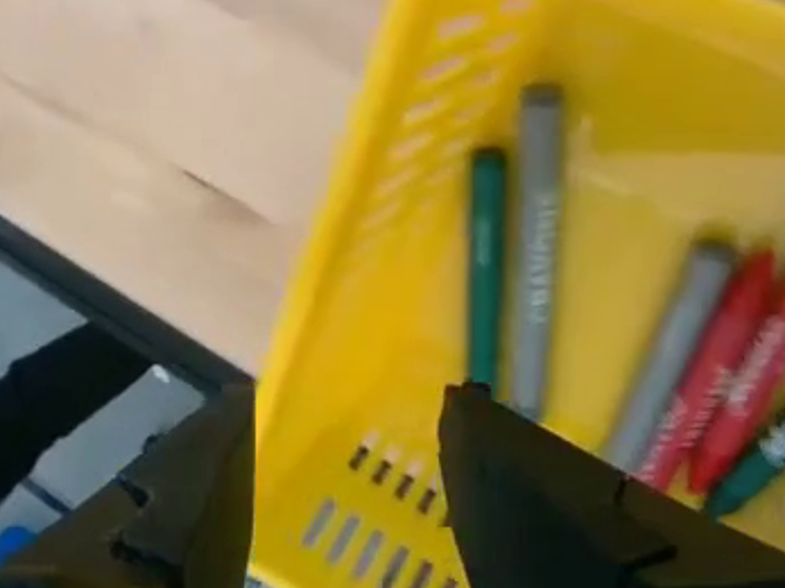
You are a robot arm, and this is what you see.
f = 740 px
Would a gripper entering from the right border of the photo reach the perforated yellow plastic bin at [731, 93] sooner than one entering from the left border?
Yes
Were the photo reflected across its horizontal midline, where would the perforated yellow plastic bin at [731, 93] end up, right or left?
Right
